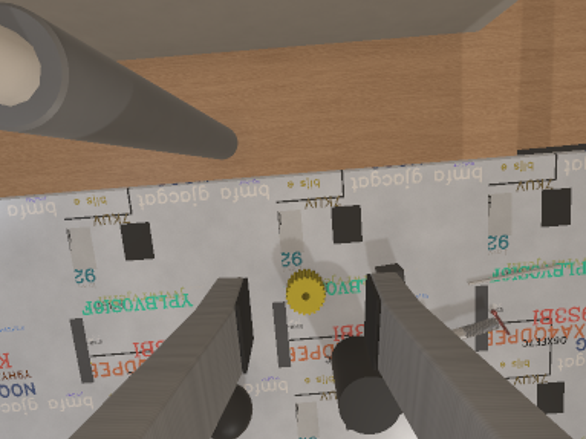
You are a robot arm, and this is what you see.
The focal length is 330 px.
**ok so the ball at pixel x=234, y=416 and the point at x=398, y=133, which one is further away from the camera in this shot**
The point at x=398, y=133

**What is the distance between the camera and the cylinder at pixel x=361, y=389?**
About 232 mm

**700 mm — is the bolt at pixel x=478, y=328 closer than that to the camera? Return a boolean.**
True

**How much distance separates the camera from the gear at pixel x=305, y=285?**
About 259 mm

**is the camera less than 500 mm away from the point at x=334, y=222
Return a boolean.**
True

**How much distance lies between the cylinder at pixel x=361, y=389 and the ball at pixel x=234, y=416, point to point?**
About 105 mm

